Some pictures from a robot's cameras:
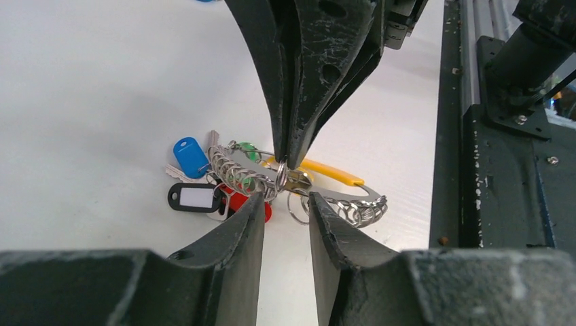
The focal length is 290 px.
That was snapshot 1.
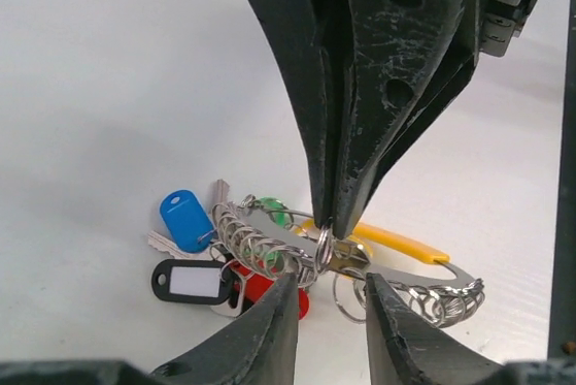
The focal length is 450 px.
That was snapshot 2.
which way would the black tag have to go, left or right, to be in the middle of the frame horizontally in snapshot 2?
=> right
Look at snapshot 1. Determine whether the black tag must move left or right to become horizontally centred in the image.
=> right
